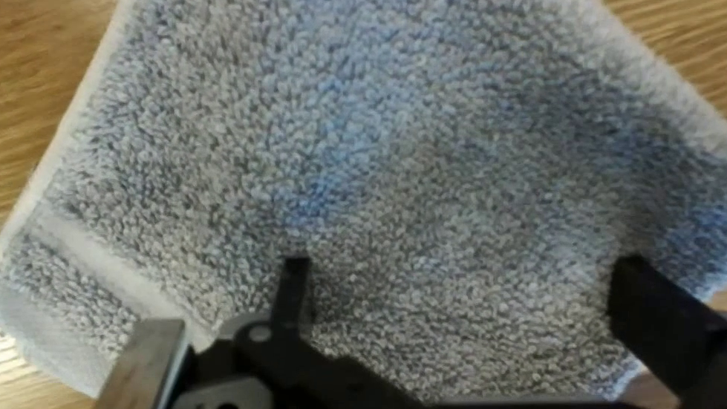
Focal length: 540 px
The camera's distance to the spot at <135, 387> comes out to 9.5 cm.
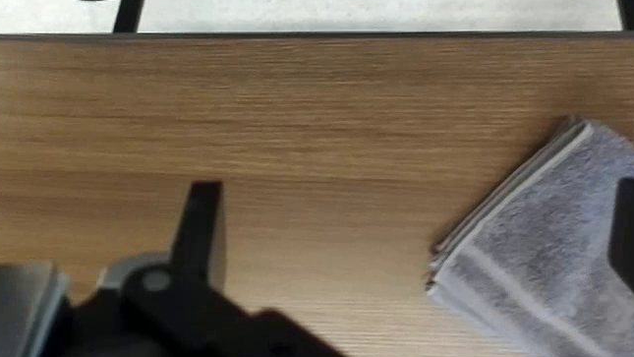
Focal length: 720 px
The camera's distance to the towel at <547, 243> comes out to 54.4 cm.
